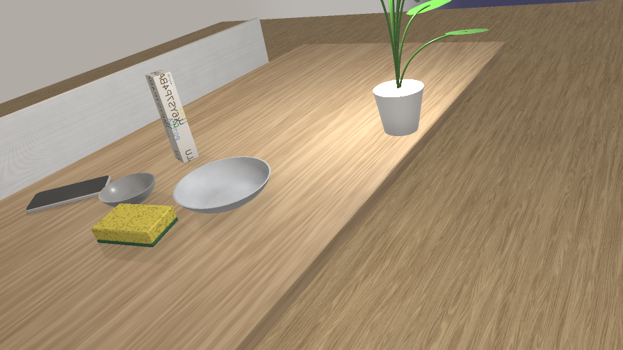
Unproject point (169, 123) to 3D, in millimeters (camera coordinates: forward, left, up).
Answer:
(879, 287, 105)

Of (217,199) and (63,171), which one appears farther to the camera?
(63,171)

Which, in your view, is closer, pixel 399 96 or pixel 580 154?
pixel 399 96

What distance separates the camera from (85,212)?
2.666ft

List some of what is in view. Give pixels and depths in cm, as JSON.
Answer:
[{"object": "phone", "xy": [67, 194], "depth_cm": 87.3}, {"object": "bowl", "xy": [222, 185], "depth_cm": 80.4}, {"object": "sponge", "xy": [135, 225], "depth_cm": 68.5}]

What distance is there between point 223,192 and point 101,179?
1.003 feet

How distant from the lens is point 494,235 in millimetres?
1510

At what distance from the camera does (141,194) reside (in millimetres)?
774

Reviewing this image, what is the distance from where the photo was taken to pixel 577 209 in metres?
1.552

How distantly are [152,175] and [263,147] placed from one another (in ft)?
0.754

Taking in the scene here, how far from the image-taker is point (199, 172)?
0.808m

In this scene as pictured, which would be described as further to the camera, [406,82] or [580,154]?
[580,154]

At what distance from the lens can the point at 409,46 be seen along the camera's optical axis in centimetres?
139.9

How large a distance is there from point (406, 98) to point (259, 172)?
11.97 inches

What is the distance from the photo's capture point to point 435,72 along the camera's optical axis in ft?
3.764

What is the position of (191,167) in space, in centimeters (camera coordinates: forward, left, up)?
(90.3, 24.9, 1.7)

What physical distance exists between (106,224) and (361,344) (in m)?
0.802

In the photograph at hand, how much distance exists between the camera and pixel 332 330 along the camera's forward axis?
4.181ft
